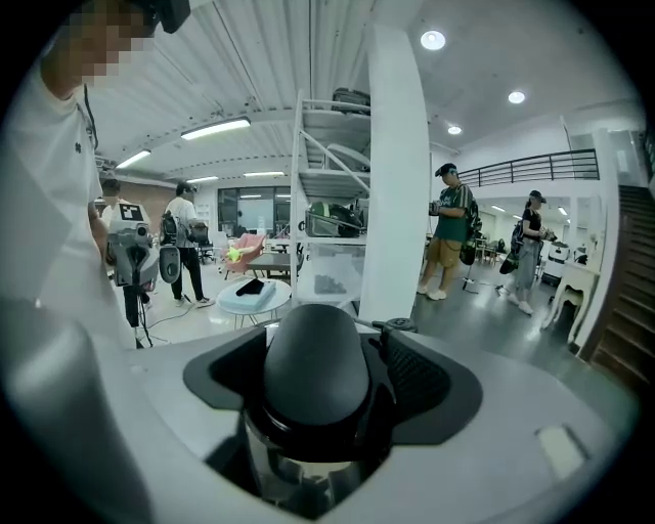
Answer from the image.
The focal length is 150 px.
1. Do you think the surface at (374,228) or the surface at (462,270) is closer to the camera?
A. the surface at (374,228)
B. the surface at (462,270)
A
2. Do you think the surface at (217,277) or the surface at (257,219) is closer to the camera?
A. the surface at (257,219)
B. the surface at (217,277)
B
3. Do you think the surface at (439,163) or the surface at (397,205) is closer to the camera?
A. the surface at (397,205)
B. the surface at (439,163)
A
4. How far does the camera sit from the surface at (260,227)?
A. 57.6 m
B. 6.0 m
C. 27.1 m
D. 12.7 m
B
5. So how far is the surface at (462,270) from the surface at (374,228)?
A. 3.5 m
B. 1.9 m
A
